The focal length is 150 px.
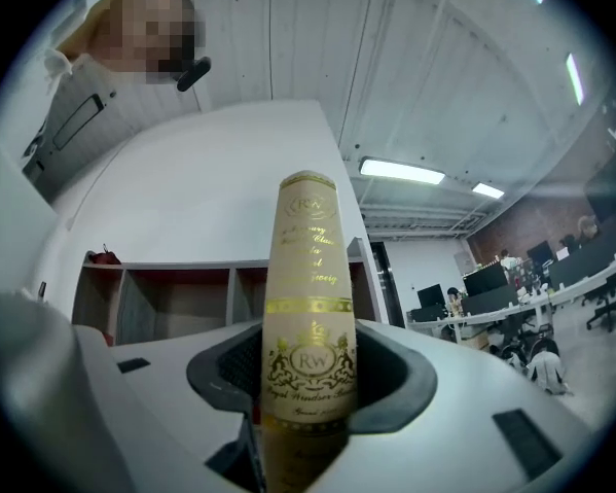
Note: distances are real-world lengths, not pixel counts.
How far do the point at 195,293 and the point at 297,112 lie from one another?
1264 millimetres

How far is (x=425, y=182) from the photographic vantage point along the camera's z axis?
1.558 metres

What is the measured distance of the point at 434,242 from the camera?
3.607m

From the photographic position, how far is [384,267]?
339.1 cm

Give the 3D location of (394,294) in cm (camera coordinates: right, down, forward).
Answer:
(191.4, 108.6, 312.7)

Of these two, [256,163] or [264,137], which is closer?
[256,163]

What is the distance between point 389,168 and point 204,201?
164.8cm

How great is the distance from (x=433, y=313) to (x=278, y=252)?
3173 mm

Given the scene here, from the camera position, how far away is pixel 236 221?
480 millimetres

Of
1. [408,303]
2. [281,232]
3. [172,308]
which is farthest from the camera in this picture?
[408,303]

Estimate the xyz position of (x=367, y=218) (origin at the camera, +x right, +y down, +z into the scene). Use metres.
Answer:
(1.161, -0.537, 2.881)

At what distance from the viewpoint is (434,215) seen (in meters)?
2.716

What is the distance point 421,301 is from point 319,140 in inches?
127.56

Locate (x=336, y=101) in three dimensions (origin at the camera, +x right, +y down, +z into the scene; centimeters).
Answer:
(27.3, -138.3, 113.8)

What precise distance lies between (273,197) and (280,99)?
129.7 cm

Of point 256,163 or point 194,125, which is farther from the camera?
point 194,125

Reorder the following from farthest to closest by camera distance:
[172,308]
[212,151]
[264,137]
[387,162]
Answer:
1. [387,162]
2. [264,137]
3. [212,151]
4. [172,308]

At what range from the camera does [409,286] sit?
3.146 metres

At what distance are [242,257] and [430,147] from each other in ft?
8.191

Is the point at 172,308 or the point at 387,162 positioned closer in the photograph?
the point at 172,308

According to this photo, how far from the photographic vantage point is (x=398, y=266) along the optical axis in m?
3.357

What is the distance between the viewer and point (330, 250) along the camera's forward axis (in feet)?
0.311

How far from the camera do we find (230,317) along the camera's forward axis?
23.4 cm
